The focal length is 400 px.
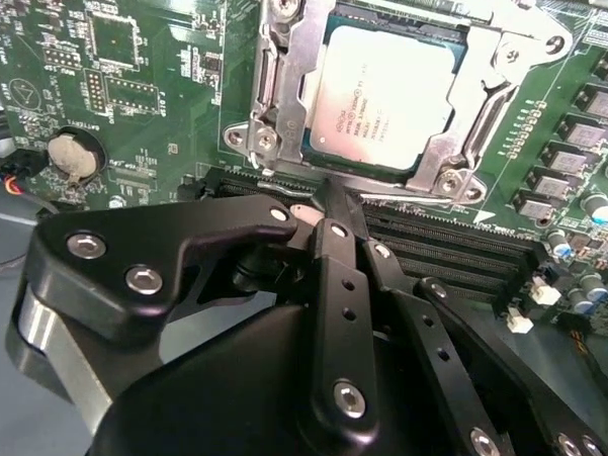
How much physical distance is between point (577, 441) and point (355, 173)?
102 millimetres

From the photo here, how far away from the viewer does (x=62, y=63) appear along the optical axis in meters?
0.146

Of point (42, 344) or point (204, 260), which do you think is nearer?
point (42, 344)

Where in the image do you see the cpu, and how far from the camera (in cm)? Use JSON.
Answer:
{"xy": [384, 96], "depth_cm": 13.0}

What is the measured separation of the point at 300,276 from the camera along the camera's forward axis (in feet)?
0.362

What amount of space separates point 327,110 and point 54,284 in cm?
9.7

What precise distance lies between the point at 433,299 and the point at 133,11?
0.133 metres

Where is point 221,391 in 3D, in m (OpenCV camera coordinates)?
(-0.013, 0.027, 0.065)

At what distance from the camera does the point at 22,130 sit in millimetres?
168

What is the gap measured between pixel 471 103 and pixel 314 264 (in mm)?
76

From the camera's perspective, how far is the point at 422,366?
8.3 cm

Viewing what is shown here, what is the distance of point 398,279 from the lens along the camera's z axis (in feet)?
0.387

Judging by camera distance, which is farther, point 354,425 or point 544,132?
point 544,132

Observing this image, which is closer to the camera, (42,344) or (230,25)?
(42,344)

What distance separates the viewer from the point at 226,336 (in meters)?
0.076

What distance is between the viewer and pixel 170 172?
0.559ft

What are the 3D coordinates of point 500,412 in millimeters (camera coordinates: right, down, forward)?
(46, 43, 93)

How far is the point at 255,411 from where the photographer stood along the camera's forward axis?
0.065 m
